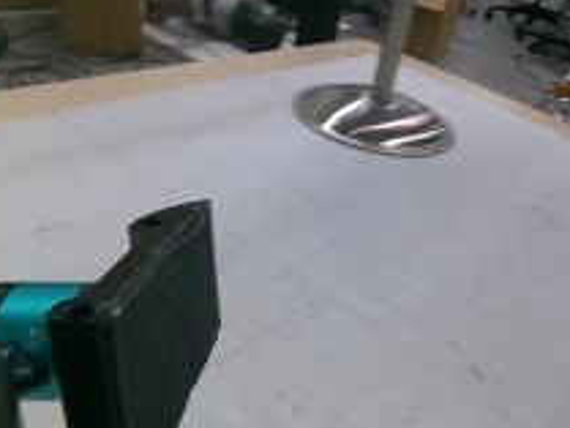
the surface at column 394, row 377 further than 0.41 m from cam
No.

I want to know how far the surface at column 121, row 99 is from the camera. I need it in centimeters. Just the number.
48.7

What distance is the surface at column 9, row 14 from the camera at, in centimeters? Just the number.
260.9

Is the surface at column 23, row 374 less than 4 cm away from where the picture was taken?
No.

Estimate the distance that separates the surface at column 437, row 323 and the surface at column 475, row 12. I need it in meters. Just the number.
4.587

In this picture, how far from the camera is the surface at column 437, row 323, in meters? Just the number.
0.306

